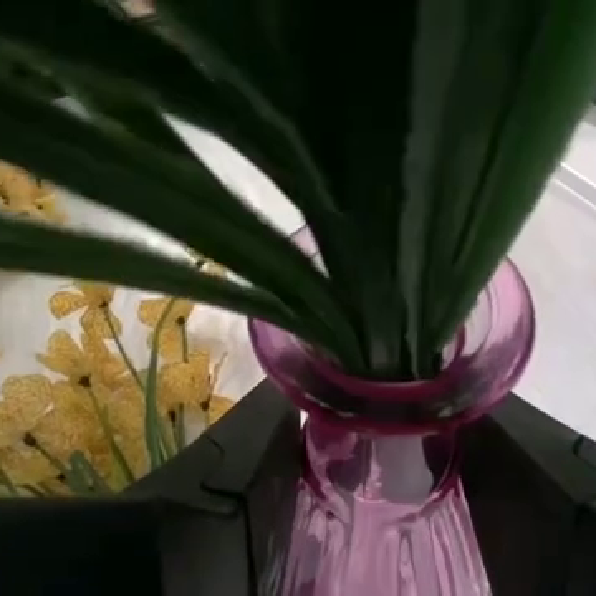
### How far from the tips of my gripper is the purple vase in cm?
Straight-line range from the fingertips to the purple vase: 2.6cm.

